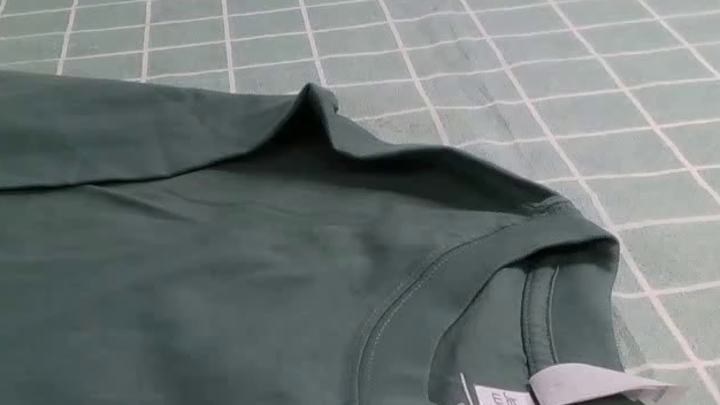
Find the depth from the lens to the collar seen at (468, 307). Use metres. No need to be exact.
It's roughly 0.38 m from the lens.
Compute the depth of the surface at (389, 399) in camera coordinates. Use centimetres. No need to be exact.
Maybe 34 cm.
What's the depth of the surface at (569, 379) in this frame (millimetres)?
That's 346 mm.
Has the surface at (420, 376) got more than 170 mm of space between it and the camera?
Yes.
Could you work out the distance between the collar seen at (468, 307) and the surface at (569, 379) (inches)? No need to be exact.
2 in or so.
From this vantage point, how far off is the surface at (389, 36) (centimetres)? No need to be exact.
60 cm.
